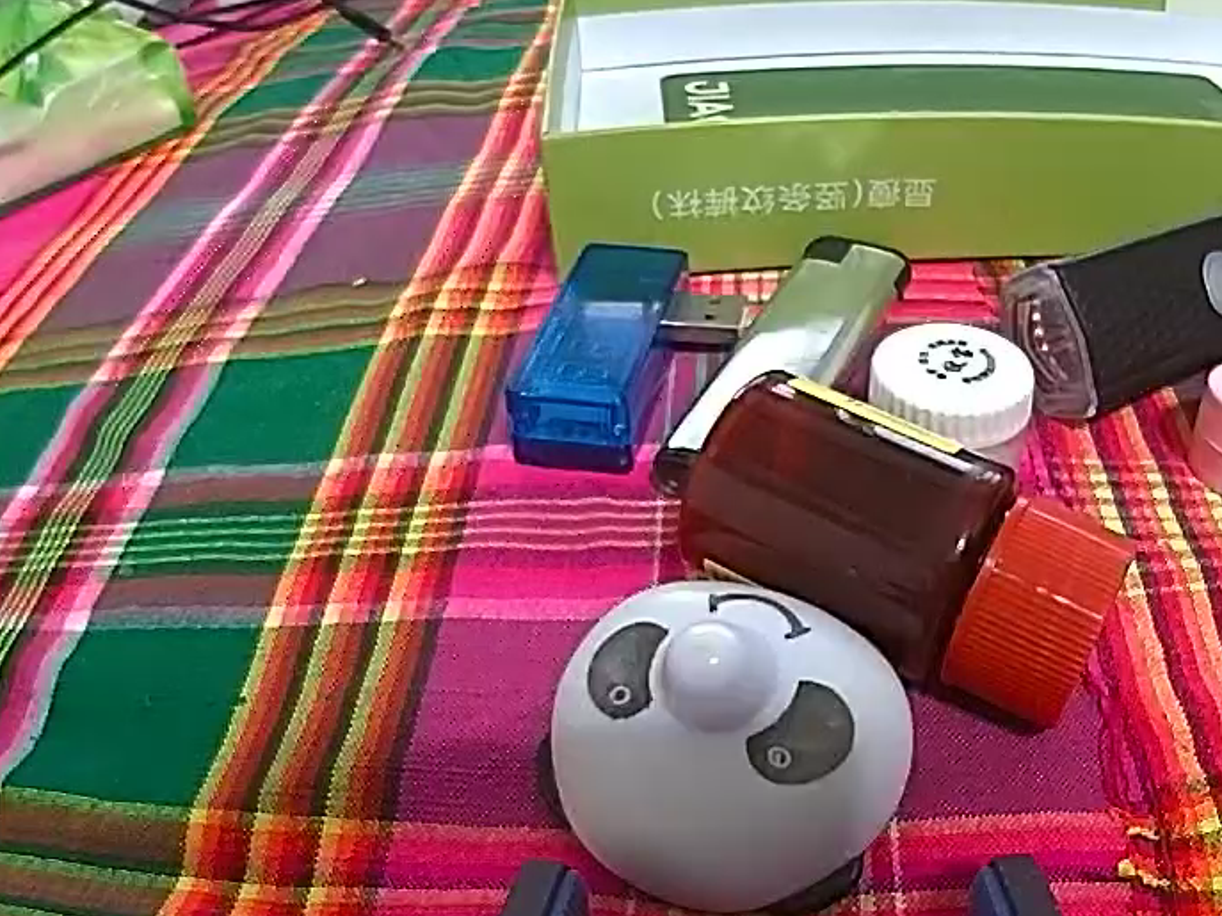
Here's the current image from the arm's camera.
A graduated filter darkens the photo progressively toward its top edge. Which of the round grey-white panda-face toy or the brown bottle seen at x=811, y=495 gets darkened more?

the brown bottle

If the camera pans left, does the brown bottle seen at x=811, y=495 leave the frame earlier or later than whatever is at the centre right now?

earlier

